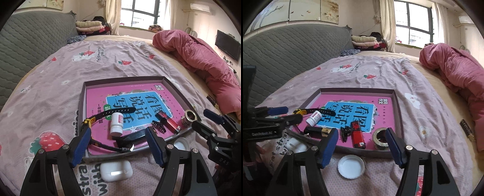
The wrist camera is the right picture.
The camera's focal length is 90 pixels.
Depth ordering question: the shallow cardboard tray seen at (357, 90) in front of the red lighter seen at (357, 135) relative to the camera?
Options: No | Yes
No

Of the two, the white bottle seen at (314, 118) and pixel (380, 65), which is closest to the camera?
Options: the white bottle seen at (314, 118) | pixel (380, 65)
the white bottle seen at (314, 118)

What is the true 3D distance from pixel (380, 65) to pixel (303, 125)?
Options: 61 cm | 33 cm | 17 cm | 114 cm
61 cm

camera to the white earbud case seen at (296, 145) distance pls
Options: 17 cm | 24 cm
17 cm

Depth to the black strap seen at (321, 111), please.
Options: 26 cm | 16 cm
26 cm

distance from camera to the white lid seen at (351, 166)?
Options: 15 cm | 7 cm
15 cm

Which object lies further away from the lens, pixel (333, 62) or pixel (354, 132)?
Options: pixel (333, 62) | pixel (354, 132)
pixel (333, 62)

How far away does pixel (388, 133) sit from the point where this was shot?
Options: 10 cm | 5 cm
10 cm

